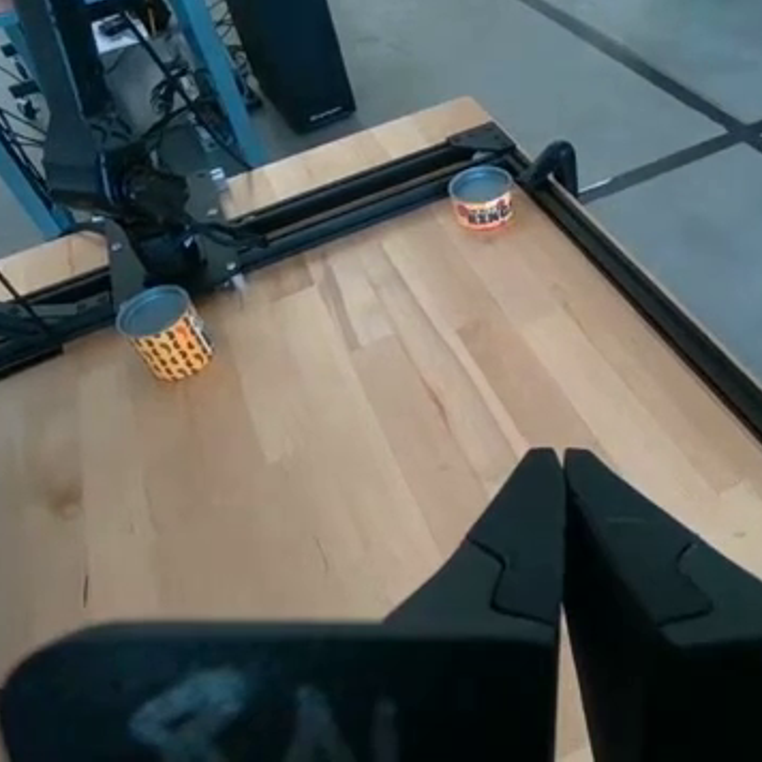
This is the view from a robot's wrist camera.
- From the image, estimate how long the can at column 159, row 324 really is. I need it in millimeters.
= 86
